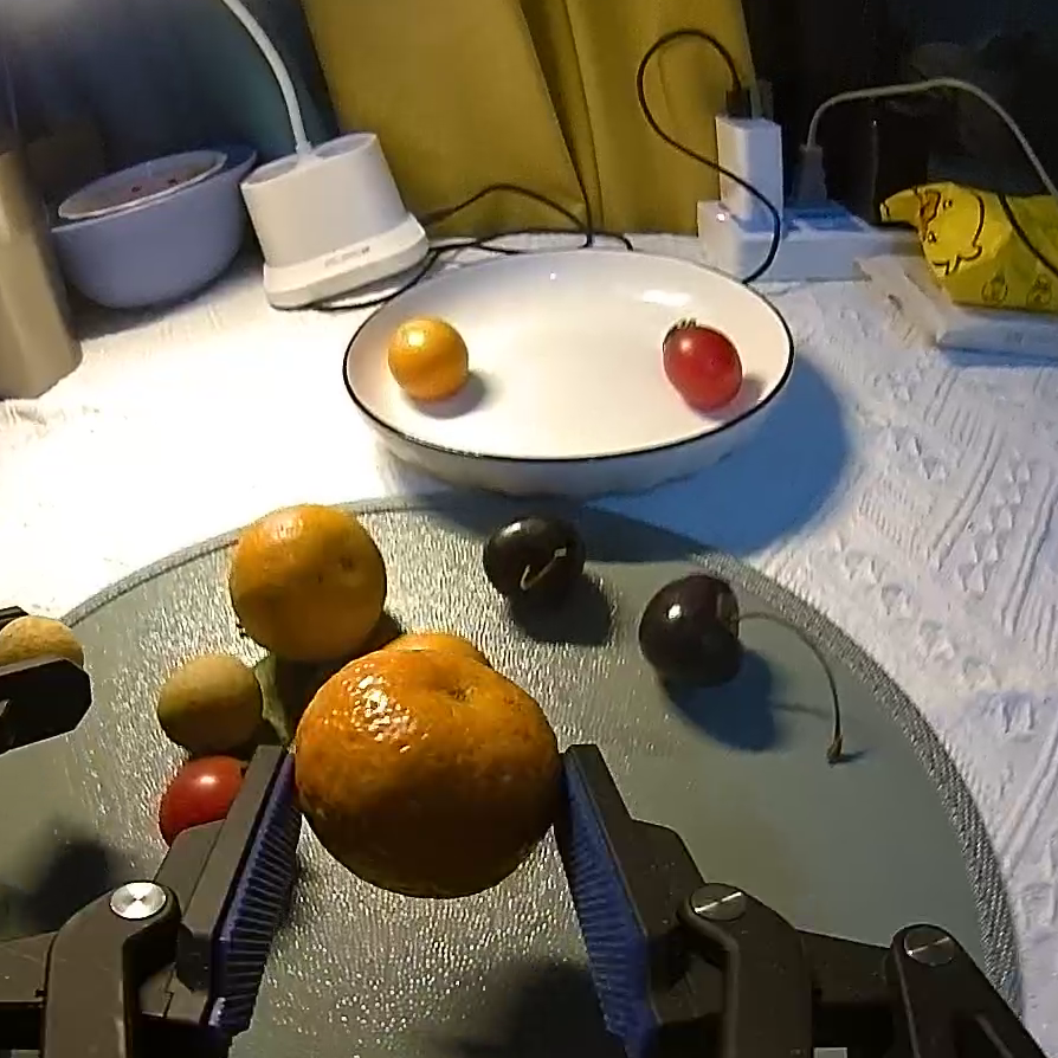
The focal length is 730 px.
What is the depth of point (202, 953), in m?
0.07
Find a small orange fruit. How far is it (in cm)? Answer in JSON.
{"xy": [425, 756], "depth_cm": 10.2}
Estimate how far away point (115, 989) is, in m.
0.06
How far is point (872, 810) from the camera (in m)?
0.14
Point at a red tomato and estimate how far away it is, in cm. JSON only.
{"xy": [702, 361], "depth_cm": 24.6}
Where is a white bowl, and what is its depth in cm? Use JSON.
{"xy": [569, 404], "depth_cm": 27.7}
